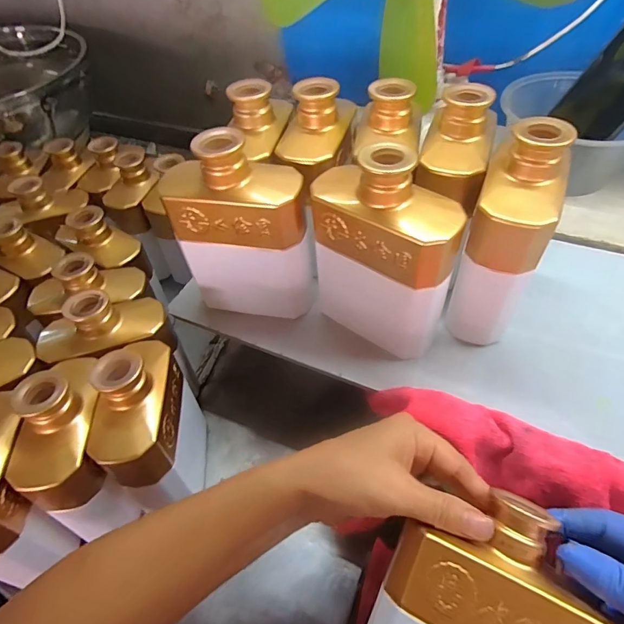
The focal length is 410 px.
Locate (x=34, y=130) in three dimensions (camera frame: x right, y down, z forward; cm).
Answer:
(-41.5, -27.3, 61.0)

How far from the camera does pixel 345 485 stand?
23.4 cm

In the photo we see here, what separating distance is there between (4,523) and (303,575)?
0.23 metres

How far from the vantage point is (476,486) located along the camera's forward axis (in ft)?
0.83

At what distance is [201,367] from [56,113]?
479 mm

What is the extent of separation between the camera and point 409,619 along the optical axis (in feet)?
0.74

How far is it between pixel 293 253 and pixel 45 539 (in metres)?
0.30

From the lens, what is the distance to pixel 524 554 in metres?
0.22

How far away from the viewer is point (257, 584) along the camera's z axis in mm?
351

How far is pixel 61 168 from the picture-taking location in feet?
1.75

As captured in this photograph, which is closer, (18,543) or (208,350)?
(18,543)

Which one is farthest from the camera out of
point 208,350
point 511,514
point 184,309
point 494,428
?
point 208,350

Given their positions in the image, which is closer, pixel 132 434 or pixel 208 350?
pixel 132 434

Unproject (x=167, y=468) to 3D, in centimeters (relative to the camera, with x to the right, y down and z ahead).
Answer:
(-11.4, 12.3, 32.2)

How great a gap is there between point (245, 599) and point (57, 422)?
0.698 feet

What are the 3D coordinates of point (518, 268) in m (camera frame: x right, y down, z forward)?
(0.145, -0.030, 0.286)

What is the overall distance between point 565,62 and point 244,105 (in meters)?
0.38

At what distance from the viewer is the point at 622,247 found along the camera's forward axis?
410mm

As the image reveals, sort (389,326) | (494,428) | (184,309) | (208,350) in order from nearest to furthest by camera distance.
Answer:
(494,428) → (389,326) → (184,309) → (208,350)

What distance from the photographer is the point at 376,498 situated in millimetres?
231

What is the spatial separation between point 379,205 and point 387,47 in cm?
25.4

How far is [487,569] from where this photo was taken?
0.712ft

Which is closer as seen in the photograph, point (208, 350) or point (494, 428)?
point (494, 428)
